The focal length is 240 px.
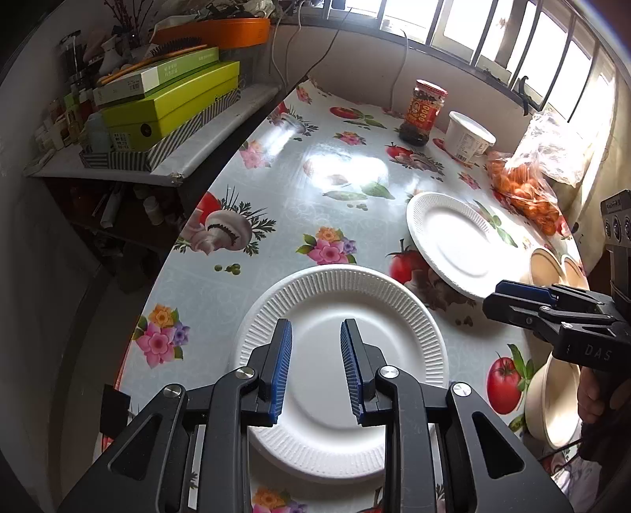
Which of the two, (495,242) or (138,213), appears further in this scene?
(138,213)

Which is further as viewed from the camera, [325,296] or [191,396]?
[325,296]

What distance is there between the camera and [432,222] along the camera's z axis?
282 mm

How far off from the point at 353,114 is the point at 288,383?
0.529 meters

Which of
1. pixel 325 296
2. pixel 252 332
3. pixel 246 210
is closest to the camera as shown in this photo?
pixel 252 332

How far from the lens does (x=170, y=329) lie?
0.178 meters

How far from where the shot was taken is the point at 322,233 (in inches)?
10.02

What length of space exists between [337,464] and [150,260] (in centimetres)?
95.1

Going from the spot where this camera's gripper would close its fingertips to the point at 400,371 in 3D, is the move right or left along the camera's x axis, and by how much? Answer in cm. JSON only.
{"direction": "right", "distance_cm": 3.2}

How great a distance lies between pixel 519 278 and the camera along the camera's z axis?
0.265m

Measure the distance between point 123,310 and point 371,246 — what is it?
0.999 meters

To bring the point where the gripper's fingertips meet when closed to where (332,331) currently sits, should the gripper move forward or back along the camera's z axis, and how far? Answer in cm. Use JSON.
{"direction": "forward", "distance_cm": 6.6}

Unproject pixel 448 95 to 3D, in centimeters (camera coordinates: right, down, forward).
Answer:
(37.7, -47.4, 47.5)

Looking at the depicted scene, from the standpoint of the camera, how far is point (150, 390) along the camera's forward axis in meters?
0.146

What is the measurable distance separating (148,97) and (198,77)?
108mm

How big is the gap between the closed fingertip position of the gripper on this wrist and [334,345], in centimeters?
7.0

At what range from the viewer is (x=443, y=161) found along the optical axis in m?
0.404

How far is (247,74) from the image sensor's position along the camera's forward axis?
49.5cm

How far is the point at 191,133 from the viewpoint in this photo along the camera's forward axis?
0.350 m

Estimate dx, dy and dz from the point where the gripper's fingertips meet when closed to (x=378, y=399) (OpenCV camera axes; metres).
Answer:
(0.022, 0.010, -0.061)

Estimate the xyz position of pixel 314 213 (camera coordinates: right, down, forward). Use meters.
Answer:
(0.001, -0.057, 0.269)

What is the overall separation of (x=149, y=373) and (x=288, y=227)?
0.198 metres

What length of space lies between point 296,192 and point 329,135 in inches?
6.84

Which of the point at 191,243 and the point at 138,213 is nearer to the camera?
the point at 191,243

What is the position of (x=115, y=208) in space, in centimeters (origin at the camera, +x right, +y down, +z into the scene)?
(-61.3, -17.3, 54.7)

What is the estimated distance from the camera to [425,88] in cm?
31.9

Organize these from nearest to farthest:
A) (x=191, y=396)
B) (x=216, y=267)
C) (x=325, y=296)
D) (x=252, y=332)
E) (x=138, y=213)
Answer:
1. (x=191, y=396)
2. (x=252, y=332)
3. (x=325, y=296)
4. (x=216, y=267)
5. (x=138, y=213)
